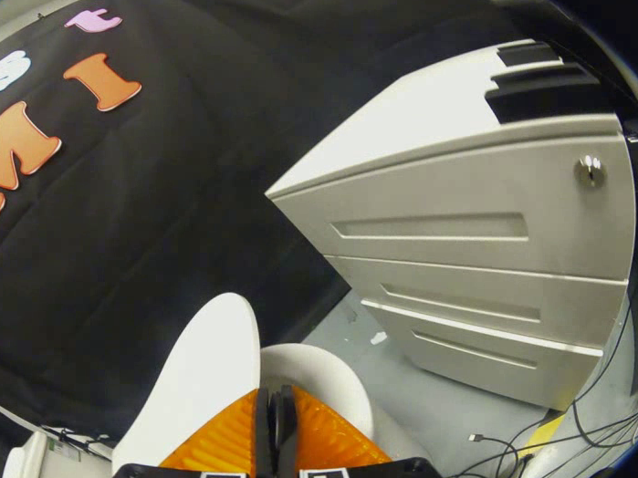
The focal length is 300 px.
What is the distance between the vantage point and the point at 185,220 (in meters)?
0.884

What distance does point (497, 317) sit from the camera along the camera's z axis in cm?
30.1

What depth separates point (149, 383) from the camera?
862mm

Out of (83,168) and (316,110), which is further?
(316,110)

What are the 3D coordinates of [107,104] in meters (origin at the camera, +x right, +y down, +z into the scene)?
(-0.656, -0.543, 0.704)

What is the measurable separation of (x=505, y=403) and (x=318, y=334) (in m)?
0.696

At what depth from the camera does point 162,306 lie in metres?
0.866

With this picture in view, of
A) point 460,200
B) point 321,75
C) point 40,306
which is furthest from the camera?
point 321,75

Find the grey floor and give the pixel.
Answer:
[422, 398]

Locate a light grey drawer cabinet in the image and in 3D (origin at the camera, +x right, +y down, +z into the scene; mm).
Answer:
(485,242), at (147, -1, 236)

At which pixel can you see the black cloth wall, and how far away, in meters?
(138,233), 0.801 meters

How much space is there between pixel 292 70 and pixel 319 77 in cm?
11.9

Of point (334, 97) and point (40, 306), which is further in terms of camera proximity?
point (334, 97)

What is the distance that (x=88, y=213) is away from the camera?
704 millimetres

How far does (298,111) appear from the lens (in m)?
1.062

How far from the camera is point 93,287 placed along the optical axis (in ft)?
2.391

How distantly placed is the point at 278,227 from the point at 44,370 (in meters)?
1.109

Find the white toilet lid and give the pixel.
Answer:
(197, 378)

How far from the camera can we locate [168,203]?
0.849 m

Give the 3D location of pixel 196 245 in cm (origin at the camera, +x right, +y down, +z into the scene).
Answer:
(-39.4, 2.0, 91.2)

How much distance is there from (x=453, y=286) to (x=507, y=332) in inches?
4.28
